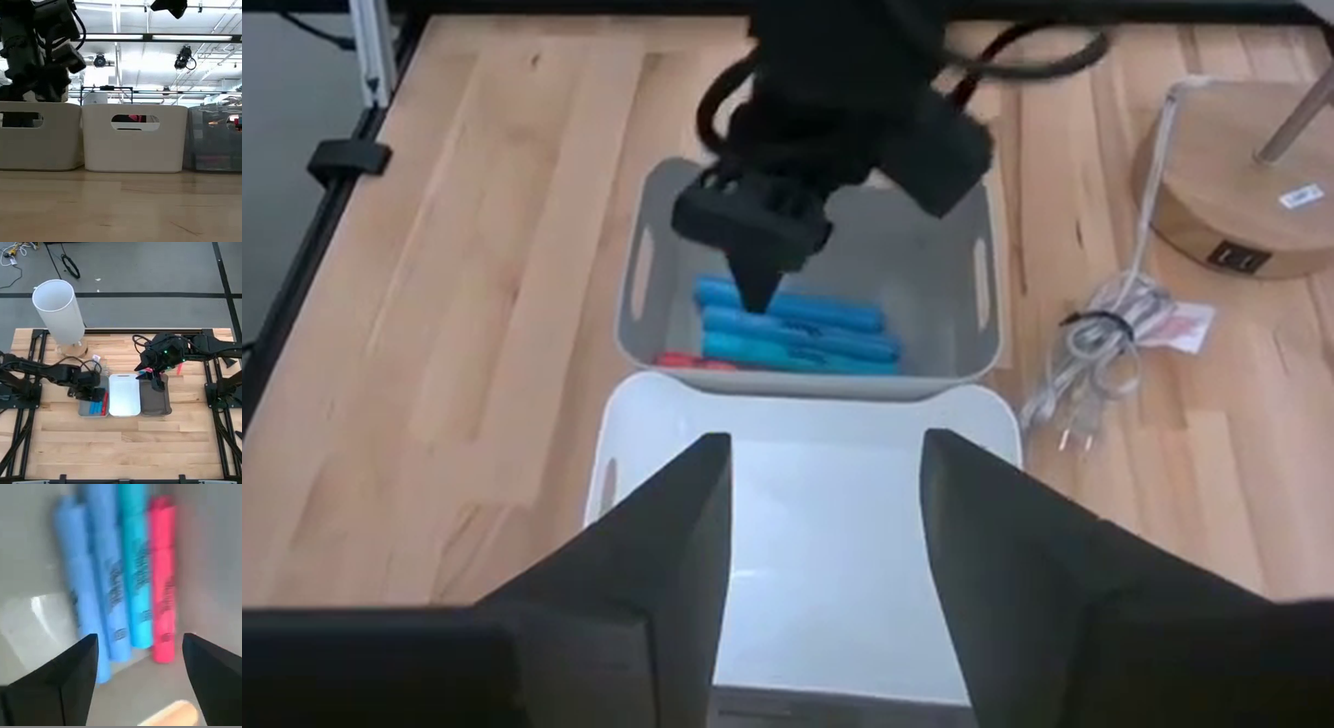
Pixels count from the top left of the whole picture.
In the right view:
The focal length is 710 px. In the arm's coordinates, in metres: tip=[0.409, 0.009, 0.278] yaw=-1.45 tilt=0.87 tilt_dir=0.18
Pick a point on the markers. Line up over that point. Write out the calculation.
Markers: pixel (793, 335)
Going straight down, the gripper lands at: (823, 651)
Offset right in the image ≈ -0.013 m
Offset up in the image ≈ 0.171 m
Image right, in the arm's axes = (cos(yaw), sin(yaw)) = (cos(-1.45), sin(-1.45)) = (0.121, -0.993)
Image up, in the arm's axes = (-sin(yaw), cos(yaw)) = (0.993, 0.121)
Move = offset right * image right + offset up * image up = -0.013 * (0.121, -0.993) + 0.171 * (0.993, 0.121) = (0.168, 0.034) m
New position = tip + move = (0.409, 0.009) + (0.168, 0.034) = (0.577, 0.043) m
Length of the move = sqrt(0.168^2 + 0.034^2) = 0.171 m
Lined up before the move (within 0.02 m)? 0.171 >= 0.02, so no
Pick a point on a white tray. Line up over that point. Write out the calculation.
White tray: pixel (815, 486)
Going straight down, the gripper lands at: (823, 651)
Offset right in the image ≈ -0.002 m
Offset up in the image ≈ 0.085 m
Image right, in the arm's axes = (cos(yaw), sin(yaw)) = (cos(-1.45), sin(-1.45)) = (0.121, -0.993)
Image up, in the arm's axes = (-sin(yaw), cos(yaw)) = (0.993, 0.121)
Move = offset right * image right + offset up * image up = -0.002 * (0.121, -0.993) + 0.085 * (0.993, 0.121) = (0.084, 0.012) m
New position = tip + move = (0.409, 0.009) + (0.084, 0.012) = (0.493, 0.021) m
Length of the move = sqrt(0.084^2 + 0.012^2) = 0.085 m
Lined up before the move (within 0.02 m)? 0.085 >= 0.02, so no
